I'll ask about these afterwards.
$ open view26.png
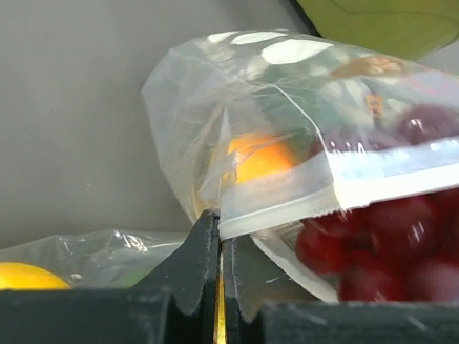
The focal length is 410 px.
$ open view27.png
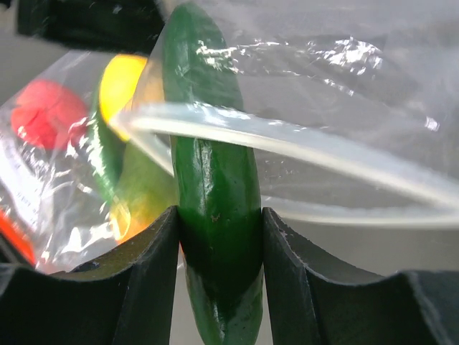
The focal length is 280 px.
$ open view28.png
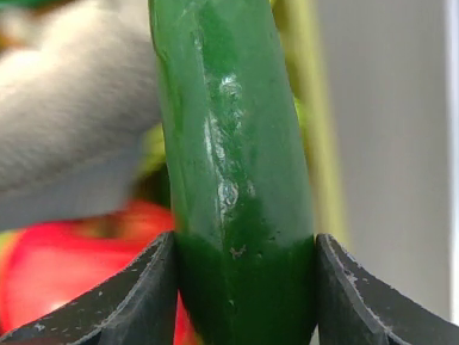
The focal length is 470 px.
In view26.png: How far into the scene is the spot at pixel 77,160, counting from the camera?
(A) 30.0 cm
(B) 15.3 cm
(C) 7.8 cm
A
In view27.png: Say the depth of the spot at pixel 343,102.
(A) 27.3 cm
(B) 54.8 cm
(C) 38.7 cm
A
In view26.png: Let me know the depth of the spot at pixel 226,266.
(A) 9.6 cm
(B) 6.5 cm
A
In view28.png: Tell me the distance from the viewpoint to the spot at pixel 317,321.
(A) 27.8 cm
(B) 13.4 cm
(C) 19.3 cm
B
